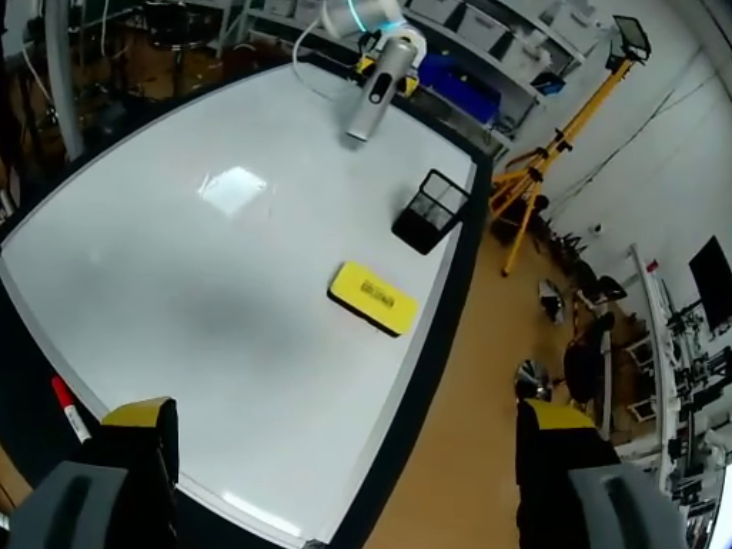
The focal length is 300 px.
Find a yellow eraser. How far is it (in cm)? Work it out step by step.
Position in the image: (357, 288)
Edges: (337, 276), (412, 323)
Size in the image = sqrt((412 - 337)^2 + (323 - 276)^2) = 89 px
Actual size: about 11.0 cm
Distance from the camera = focal length * actual size / size in the image = 300 * 11.0 / 89 = 37.1 cm
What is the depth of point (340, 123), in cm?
58.4
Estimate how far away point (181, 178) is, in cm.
38.2
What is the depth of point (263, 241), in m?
0.379
